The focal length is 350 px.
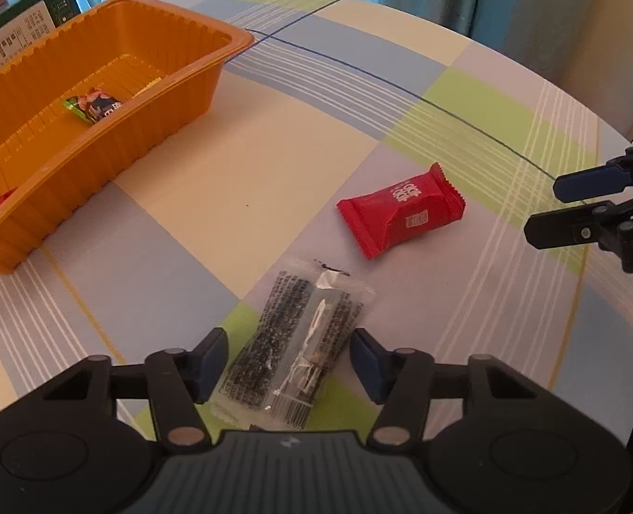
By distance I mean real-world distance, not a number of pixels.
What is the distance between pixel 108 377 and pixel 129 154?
18.6 cm

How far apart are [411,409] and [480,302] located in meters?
0.13

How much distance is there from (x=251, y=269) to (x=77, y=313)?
10.9cm

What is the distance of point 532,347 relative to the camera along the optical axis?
0.17m

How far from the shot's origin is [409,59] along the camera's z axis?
29.7 cm

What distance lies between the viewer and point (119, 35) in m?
0.27

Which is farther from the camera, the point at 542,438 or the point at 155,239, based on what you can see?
the point at 155,239

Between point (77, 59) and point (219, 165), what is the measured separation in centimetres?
22.2

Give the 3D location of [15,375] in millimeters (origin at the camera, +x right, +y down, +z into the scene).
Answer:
(-182, 75, 148)

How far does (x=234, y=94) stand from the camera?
0.26 m

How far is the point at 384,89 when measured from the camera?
0.885ft

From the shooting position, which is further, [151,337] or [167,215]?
[167,215]

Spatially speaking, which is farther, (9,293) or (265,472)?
(9,293)

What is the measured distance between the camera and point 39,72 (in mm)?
225

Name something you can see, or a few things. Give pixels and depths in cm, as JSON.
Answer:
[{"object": "red snack packet", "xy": [401, 209], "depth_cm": 17.6}]

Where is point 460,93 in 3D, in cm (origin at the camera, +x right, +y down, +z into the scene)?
(13.2, -14.5, 27.2)

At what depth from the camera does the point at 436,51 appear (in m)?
0.31

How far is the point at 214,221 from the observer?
0.20 meters
